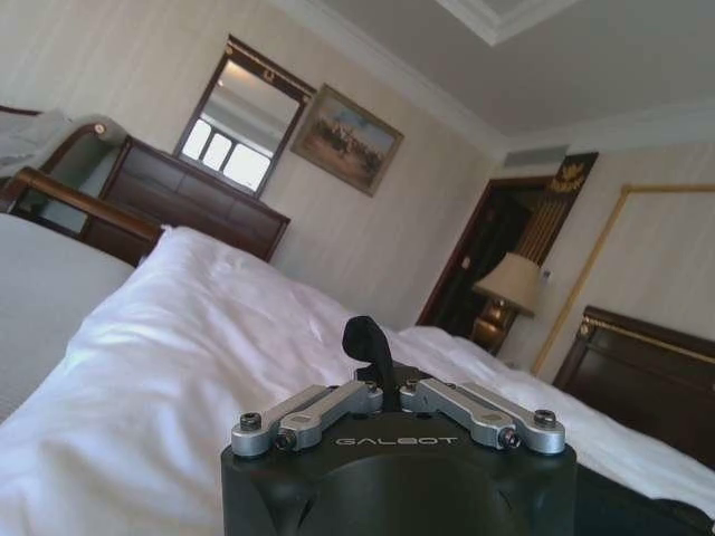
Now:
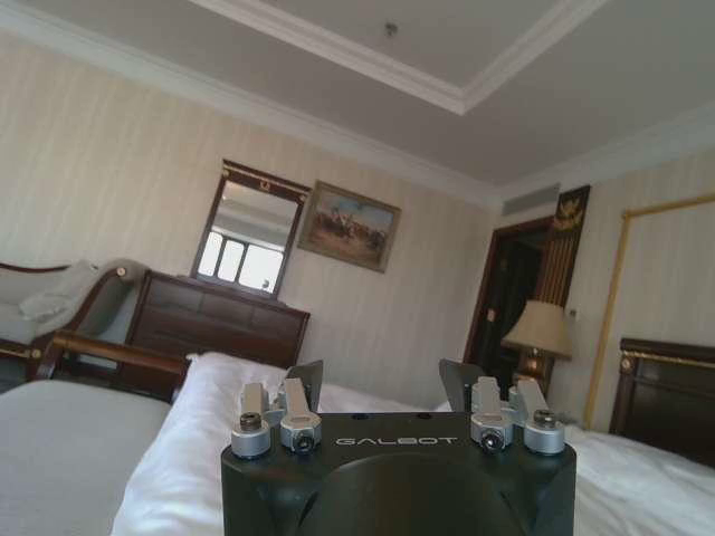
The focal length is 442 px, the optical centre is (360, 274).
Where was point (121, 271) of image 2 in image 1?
[99, 129]
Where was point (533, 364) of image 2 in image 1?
[496, 313]
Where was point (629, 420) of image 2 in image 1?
[572, 379]
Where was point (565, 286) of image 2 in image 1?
[547, 247]
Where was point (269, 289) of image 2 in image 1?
[253, 187]
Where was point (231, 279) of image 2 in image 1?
[215, 168]
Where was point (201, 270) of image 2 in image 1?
[185, 152]
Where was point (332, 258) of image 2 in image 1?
[323, 170]
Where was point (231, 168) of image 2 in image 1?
[236, 46]
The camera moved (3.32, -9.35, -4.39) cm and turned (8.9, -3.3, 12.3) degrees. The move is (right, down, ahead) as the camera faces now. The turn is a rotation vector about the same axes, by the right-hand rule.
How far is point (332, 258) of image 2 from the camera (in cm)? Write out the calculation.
Same point in image 1: (323, 170)
Lens distortion: small
Corrected for the turn = (323, 170) rotated by (-8.9, 3.3, -12.3) degrees = (335, 247)
Parallax in y = 247 - 258 = -11 px
Pixels from centre = 247 - 274 = -27 px
Depth = (focal length · move down - pixels from centre · move ahead) / parallax = (442 · (-9.35) - (-27) · (-4.39)) / (-11) = (-4132.7 - 118.53) / (-11) = -4251.23 / (-11) = 386.5 cm
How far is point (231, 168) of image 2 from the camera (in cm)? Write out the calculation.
Same point in image 1: (236, 46)
Lens distortion: small
Corrected for the turn = (236, 46) rotated by (-8.9, 3.3, -12.3) degrees = (234, 155)
Parallax in y = 155 - 168 = -13 px
Pixels from centre = 155 - 274 = -119 px
Depth = (focal length · move down - pixels from centre · move ahead) / parallax = (442 · (-9.35) - (-119) · (-4.39)) / (-13) = (-4132.7 - 522.41) / (-13) = -4655.11 / (-13) = 358.1 cm
